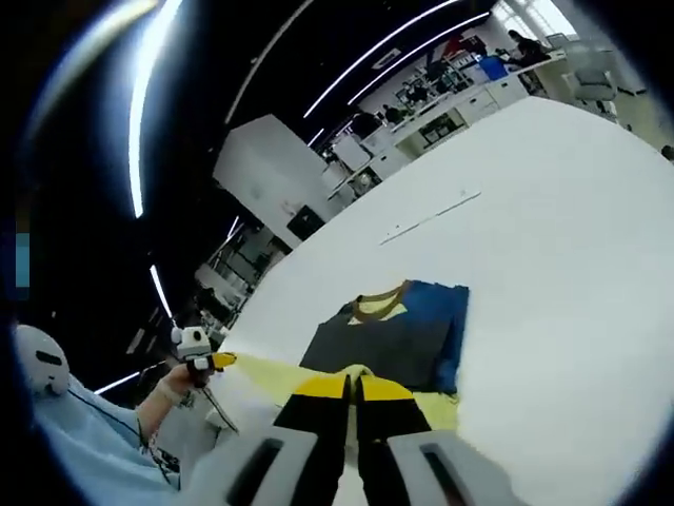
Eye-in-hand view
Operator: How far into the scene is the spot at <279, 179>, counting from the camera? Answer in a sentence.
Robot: It's about 254.8 cm away.
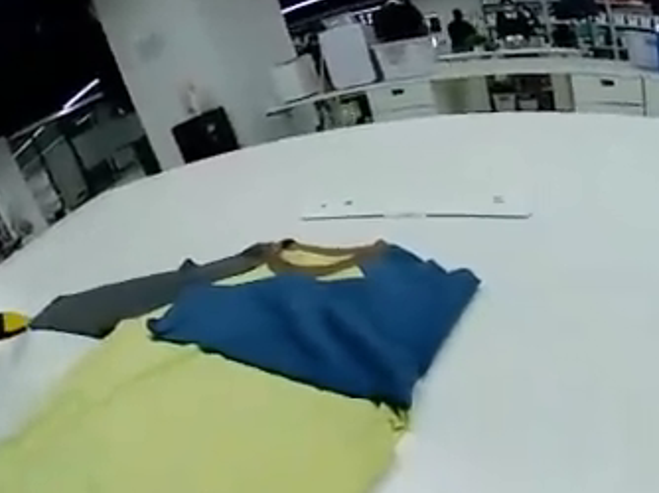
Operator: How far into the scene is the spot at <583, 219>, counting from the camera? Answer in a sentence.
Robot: It's about 38.1 cm away.
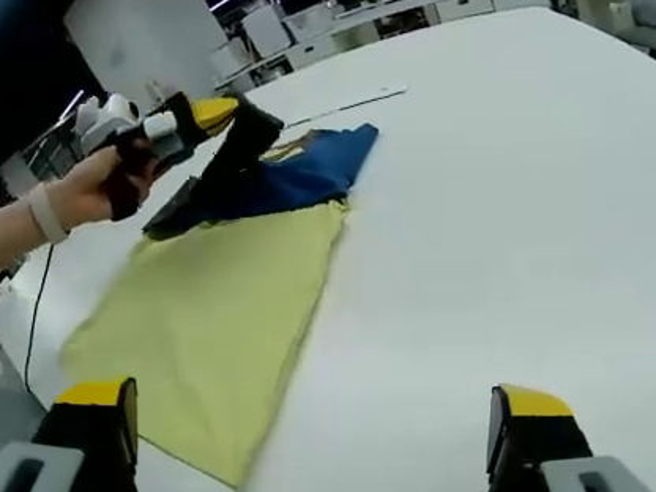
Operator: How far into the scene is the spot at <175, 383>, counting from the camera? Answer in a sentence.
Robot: It's about 21.6 cm away.
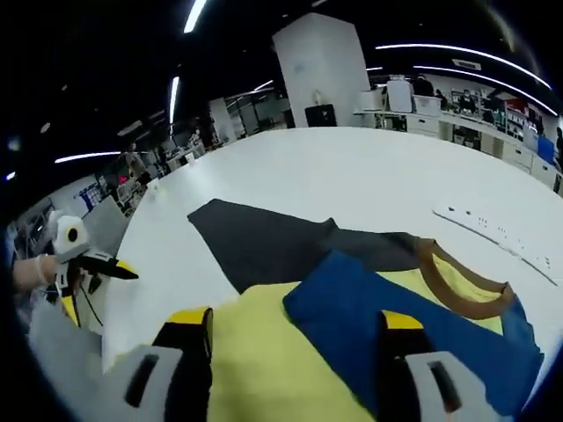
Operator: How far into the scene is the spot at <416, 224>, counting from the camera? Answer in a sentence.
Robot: It's about 21.0 cm away.
